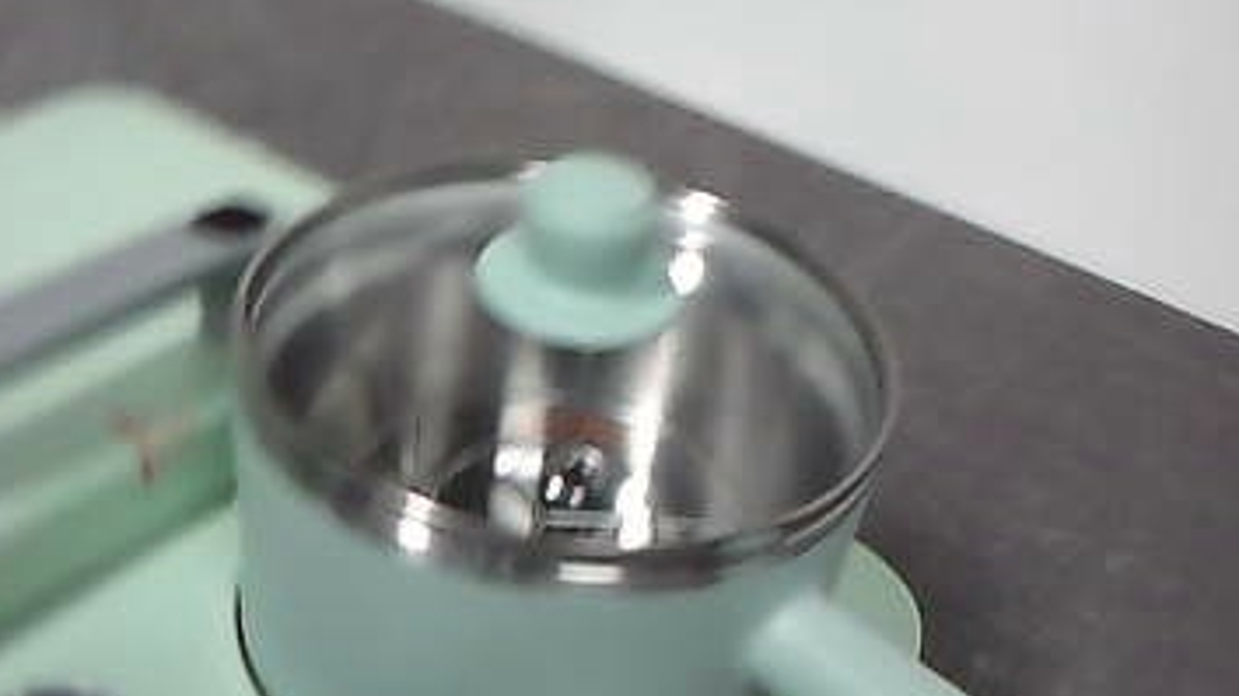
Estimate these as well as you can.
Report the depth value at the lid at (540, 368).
The camera is 377 mm from the lid at (540, 368).
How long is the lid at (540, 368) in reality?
My estimate is 155 mm.
